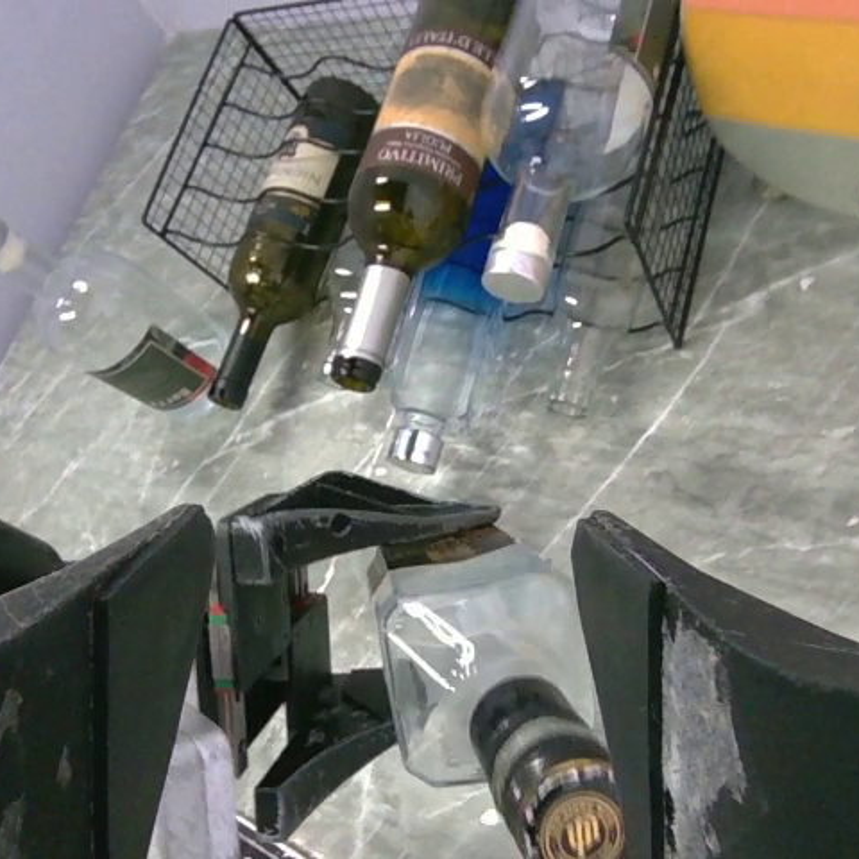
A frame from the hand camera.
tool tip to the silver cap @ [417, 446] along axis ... 9.2 in.
